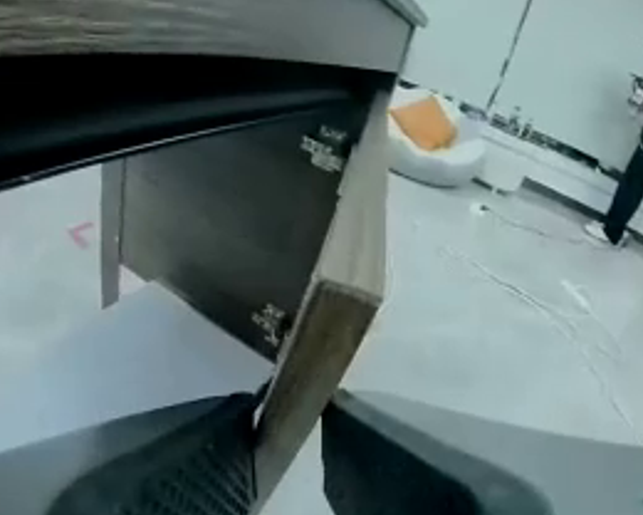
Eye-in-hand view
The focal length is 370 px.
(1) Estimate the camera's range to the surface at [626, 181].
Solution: I'd estimate 2.434 meters.
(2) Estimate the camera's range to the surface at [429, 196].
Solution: I'd estimate 2.227 meters.
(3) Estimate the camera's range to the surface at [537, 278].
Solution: I'd estimate 1.737 meters.
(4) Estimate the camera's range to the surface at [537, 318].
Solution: I'd estimate 1.435 meters.
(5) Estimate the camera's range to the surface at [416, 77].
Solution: I'd estimate 3.326 meters.
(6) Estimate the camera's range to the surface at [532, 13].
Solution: I'd estimate 2.709 meters.
